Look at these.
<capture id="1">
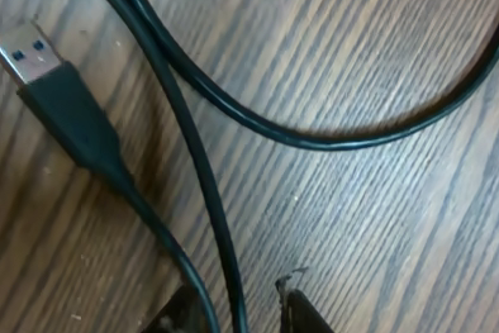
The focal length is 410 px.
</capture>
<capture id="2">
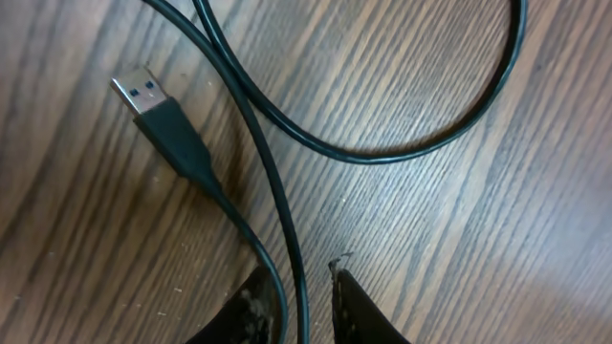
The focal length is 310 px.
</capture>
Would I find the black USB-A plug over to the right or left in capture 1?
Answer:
left
